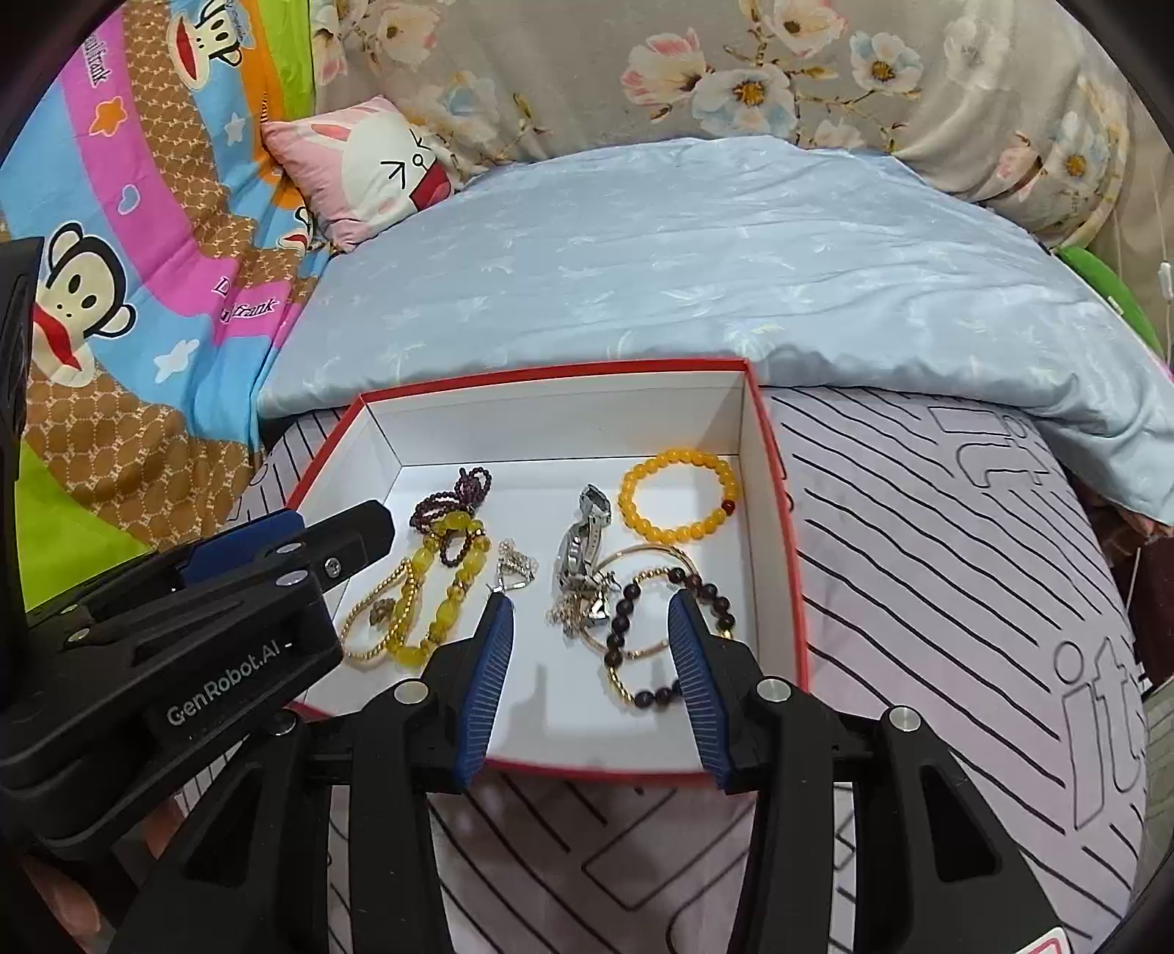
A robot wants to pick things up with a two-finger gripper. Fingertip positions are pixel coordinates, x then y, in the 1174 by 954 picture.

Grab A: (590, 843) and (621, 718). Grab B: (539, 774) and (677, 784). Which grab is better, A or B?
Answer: A

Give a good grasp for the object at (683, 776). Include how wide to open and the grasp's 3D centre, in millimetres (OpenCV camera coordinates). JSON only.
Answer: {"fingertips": [[602, 818], [610, 743]], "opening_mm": 27, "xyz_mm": [5, 92, 125]}

